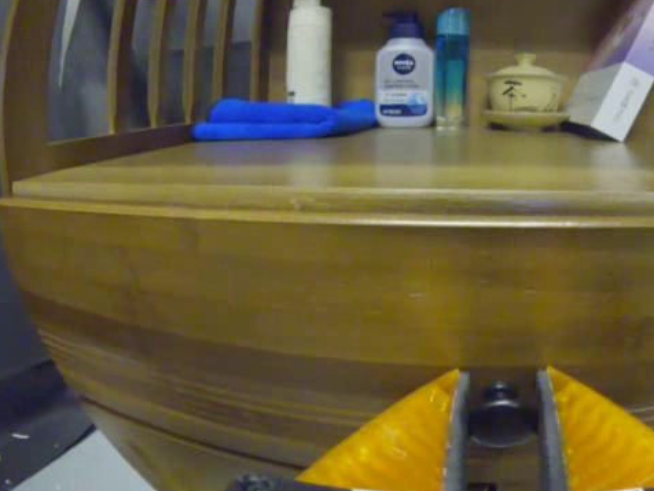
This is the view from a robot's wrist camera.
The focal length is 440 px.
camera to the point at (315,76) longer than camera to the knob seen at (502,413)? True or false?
True
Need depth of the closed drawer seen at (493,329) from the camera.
The closed drawer seen at (493,329) sits about 134 millimeters away.
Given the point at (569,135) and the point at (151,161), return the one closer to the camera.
The point at (151,161), by the look of it.
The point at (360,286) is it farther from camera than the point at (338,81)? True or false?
False
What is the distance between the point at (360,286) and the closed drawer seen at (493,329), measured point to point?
Best guess: 46 millimeters.
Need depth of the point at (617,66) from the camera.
Depth: 252 millimeters.
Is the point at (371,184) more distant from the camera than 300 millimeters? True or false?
False
